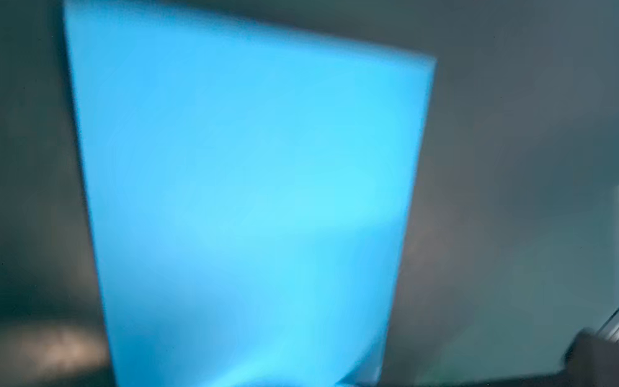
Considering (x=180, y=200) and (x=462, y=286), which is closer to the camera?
(x=180, y=200)

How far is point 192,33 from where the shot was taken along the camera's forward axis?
90 millimetres

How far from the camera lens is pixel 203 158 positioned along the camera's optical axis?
0.095 metres

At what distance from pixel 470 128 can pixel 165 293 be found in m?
0.131

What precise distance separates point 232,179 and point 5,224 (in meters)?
0.044

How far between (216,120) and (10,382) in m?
0.064

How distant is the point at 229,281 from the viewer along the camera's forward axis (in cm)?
10.6

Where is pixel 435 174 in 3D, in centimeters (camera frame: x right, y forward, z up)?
(4.9, 16.1, 0.6)

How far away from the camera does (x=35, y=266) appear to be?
0.259 ft

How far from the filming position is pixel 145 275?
0.302 ft

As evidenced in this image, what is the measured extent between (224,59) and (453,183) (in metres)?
0.111

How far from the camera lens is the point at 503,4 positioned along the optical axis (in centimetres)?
16.8

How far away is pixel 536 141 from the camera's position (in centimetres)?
21.8

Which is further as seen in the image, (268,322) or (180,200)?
(268,322)

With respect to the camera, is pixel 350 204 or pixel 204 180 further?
pixel 350 204

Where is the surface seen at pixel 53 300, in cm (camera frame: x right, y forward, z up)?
(-5.0, 8.2, -2.0)

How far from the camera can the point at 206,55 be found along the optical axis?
0.092m

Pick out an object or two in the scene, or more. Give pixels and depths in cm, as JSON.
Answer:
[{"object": "paper", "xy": [249, 191], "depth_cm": 10.3}]
